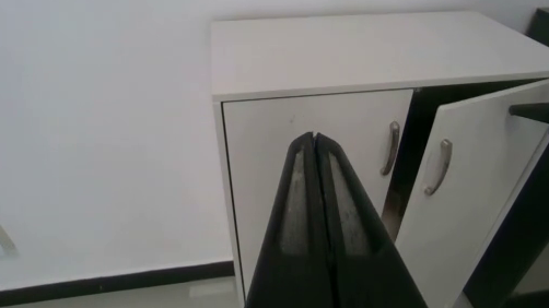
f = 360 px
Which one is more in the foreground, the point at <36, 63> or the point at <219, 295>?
The point at <36, 63>

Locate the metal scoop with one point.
I can't answer that: there isn't a metal scoop in the photo.

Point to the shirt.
I can't find the shirt in this picture.

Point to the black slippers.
No black slippers in view, so I can't say.

